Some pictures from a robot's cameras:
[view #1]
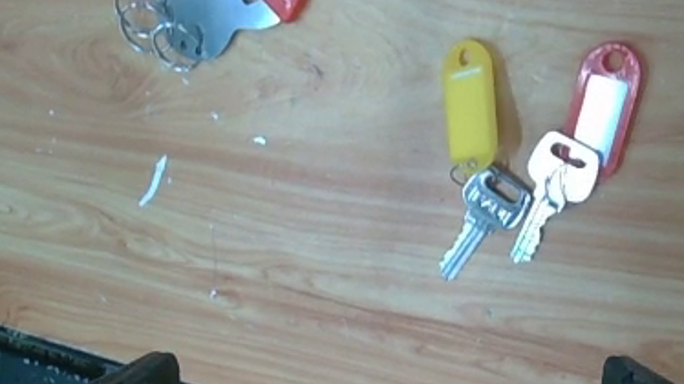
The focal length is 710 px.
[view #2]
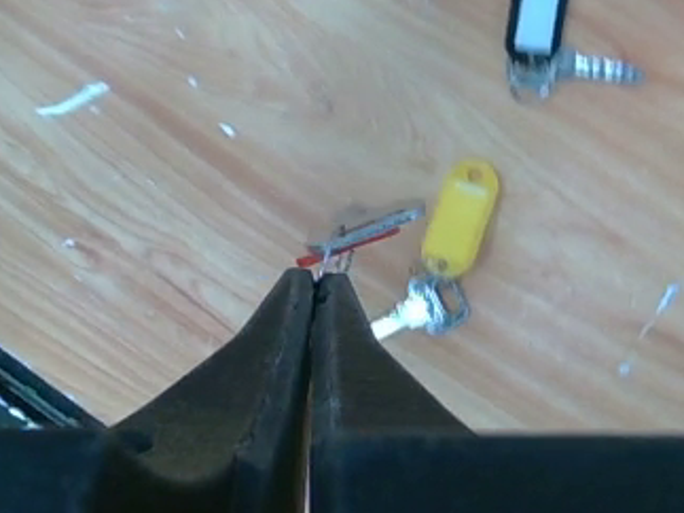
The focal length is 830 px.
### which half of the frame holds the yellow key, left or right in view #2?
right

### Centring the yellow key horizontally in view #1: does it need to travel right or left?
left

